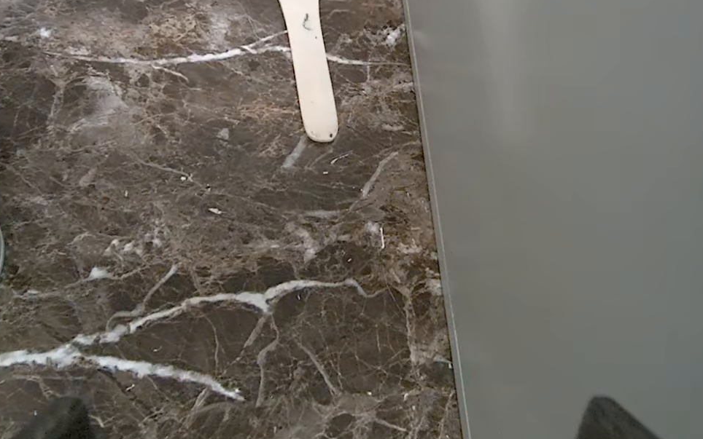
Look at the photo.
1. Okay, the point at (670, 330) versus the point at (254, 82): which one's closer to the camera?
The point at (670, 330).
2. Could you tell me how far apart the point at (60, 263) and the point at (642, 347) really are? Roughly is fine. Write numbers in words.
Eleven inches.
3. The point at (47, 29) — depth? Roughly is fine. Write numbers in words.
Twelve inches.
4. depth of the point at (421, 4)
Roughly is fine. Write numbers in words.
Thirteen inches.
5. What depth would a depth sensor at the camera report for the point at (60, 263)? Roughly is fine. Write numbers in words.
Ten inches.
